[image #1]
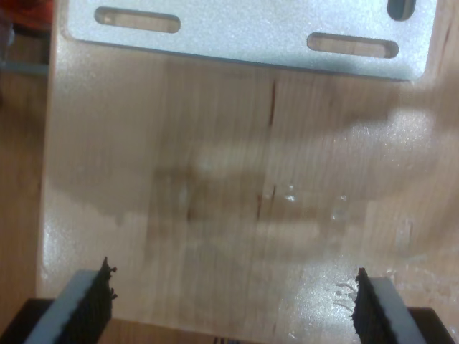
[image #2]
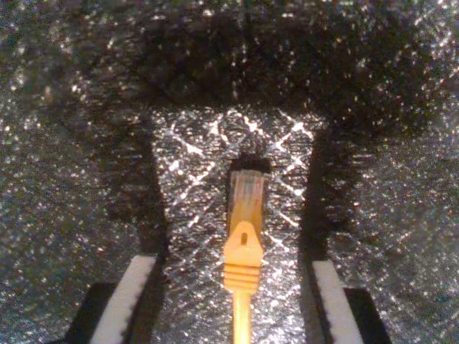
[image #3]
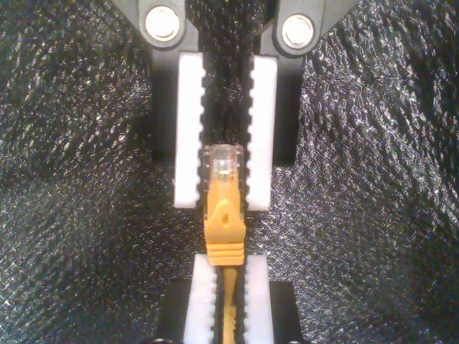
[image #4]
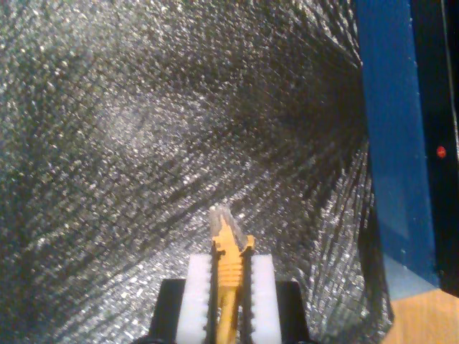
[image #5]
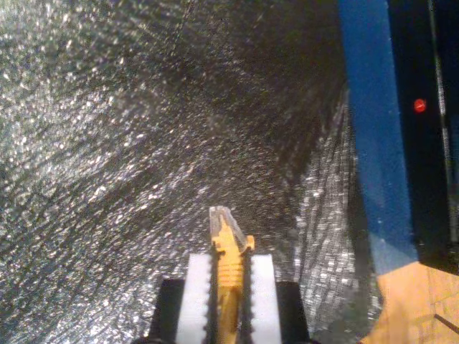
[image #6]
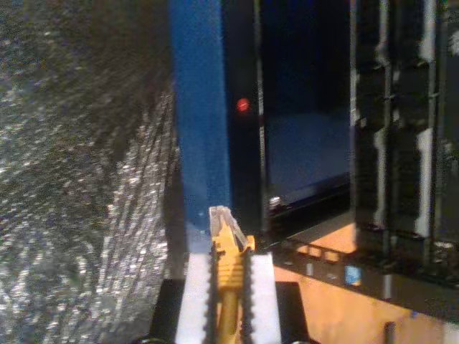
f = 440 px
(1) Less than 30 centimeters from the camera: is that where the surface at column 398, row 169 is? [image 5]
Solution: No.
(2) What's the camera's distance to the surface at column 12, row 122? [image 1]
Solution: Around 80.0 centimeters.
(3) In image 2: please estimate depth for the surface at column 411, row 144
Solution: Around 12.6 centimeters.
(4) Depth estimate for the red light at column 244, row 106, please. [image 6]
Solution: Around 39.5 centimeters.
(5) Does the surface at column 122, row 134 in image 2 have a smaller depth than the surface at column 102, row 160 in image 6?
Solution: Yes.
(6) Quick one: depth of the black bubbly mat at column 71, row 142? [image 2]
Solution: Around 12.9 centimeters.
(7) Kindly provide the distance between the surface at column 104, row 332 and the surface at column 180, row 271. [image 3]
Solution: Around 17.7 centimeters.
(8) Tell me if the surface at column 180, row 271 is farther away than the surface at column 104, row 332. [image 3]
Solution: No.
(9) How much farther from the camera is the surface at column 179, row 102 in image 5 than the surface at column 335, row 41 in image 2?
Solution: 14.5 centimeters.
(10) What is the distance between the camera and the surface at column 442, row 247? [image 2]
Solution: Around 14.4 centimeters.
